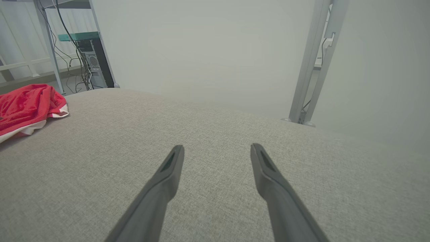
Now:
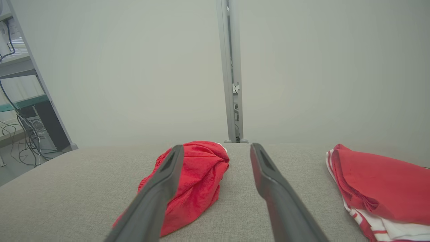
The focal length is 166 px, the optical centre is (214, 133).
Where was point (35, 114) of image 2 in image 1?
[91, 49]
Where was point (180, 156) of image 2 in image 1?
on the gripper
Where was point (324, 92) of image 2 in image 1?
out of view
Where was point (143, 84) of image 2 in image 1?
[194, 21]
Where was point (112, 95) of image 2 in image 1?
[158, 32]
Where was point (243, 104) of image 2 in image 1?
[330, 69]
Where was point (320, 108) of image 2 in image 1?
out of view
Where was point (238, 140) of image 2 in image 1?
[301, 120]
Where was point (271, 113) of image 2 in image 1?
[373, 92]
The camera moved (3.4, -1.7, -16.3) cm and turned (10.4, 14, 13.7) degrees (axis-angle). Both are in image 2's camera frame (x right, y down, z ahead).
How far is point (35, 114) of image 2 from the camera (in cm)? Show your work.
Same point in image 1: (91, 49)
Lens distortion: too large to triangulate
Estimated depth ≈ 117.6 cm
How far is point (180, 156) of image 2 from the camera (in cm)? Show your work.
Same point in image 1: it moves with the camera, so can't triangulate
Estimated depth ≈ 9.7 cm
